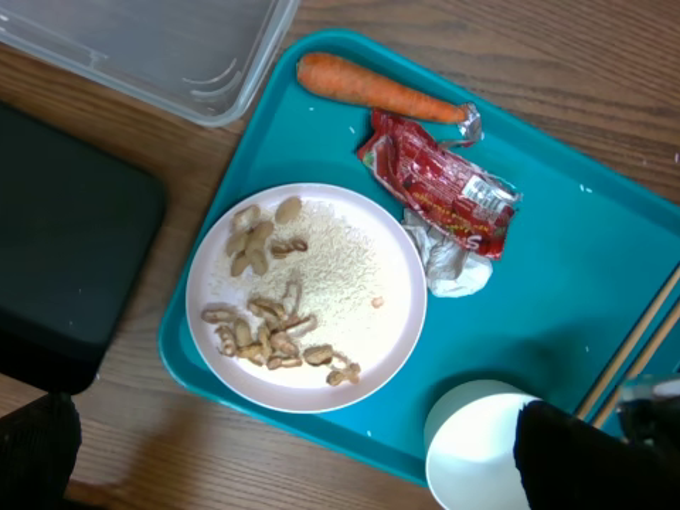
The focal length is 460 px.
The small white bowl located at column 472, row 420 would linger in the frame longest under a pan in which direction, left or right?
Right.

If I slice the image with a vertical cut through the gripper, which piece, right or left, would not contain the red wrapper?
Left.

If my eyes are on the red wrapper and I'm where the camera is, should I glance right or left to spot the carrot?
Left.

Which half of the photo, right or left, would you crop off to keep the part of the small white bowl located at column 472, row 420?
Left.

